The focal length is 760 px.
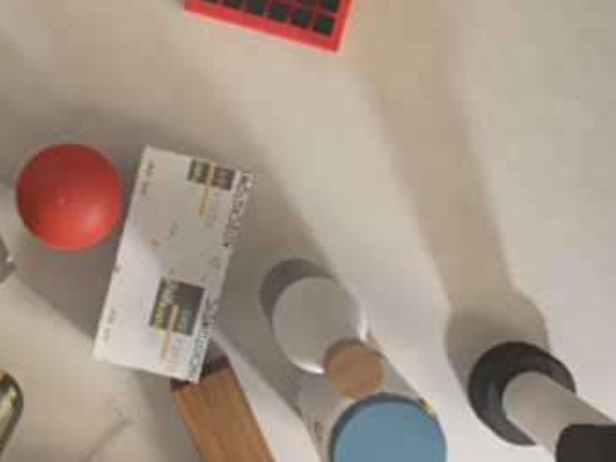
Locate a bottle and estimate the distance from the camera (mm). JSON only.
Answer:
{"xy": [317, 322], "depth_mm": 482}

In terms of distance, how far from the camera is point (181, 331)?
60.4 centimetres

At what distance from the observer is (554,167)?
2.244 feet

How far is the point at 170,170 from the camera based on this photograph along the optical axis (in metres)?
0.585

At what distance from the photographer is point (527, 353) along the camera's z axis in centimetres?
66.6

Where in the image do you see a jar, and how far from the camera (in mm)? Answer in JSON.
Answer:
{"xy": [375, 441], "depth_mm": 550}

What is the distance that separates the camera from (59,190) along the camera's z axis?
0.536m

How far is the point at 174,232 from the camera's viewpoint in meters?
0.592
